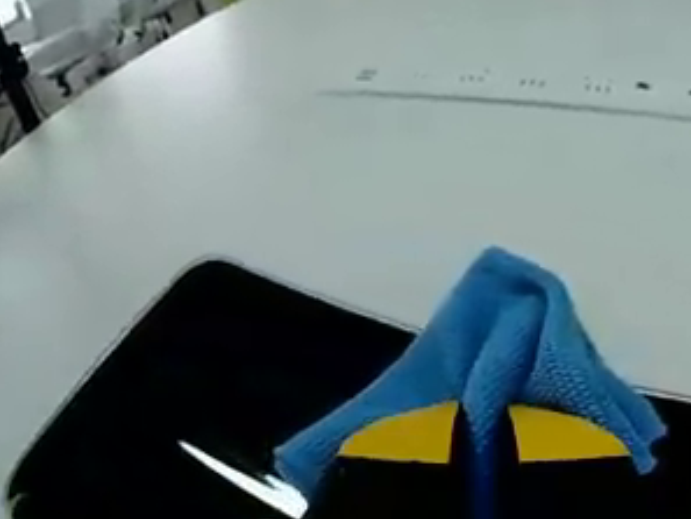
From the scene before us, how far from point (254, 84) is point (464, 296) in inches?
13.09

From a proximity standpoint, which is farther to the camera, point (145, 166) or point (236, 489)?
point (145, 166)

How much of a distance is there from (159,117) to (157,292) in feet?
0.813

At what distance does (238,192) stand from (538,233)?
16.8 centimetres

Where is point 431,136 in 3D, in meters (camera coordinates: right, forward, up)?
(0.047, 0.265, 0.069)

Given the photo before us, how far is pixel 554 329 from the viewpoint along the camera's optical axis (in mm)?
113

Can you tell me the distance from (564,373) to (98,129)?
0.493 meters

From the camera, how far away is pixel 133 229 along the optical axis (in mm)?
281

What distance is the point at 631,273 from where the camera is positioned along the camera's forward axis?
15.8 centimetres

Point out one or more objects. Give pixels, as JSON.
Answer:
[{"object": "dark mirror", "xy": [196, 406]}]

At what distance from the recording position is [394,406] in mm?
126

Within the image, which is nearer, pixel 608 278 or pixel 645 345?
pixel 645 345

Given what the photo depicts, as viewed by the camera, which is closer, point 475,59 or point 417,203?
point 417,203

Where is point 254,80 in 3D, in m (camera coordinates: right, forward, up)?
(-0.087, 0.418, 0.157)

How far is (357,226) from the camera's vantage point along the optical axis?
22.4cm

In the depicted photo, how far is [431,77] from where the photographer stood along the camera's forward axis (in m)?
0.321

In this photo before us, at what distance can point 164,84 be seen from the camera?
1.627ft

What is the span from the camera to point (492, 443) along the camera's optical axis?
0.331 feet
